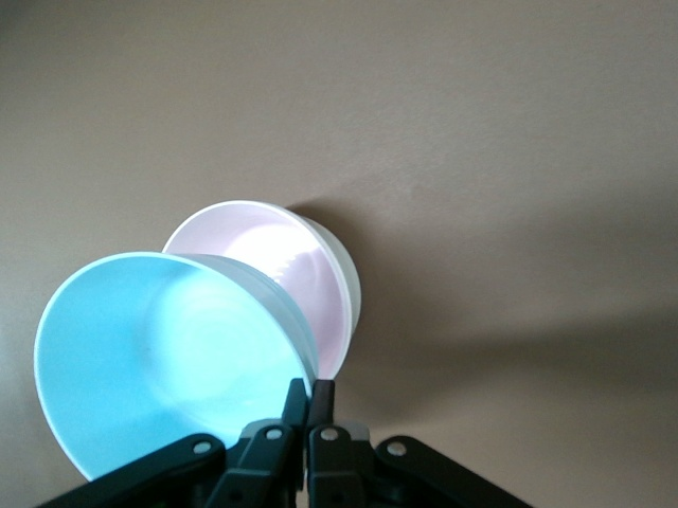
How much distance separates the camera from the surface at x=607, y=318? Along the camera's viewing axis, the surface at x=607, y=318 is 20.5 centimeters out.
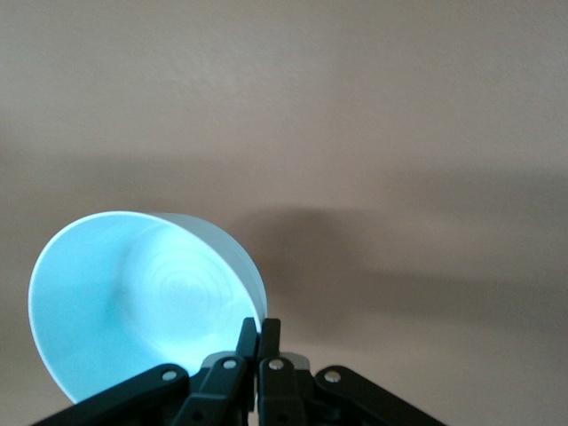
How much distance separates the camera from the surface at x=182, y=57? Along the camera's viewing axis, the surface at x=182, y=57 is 26.3 centimeters out.
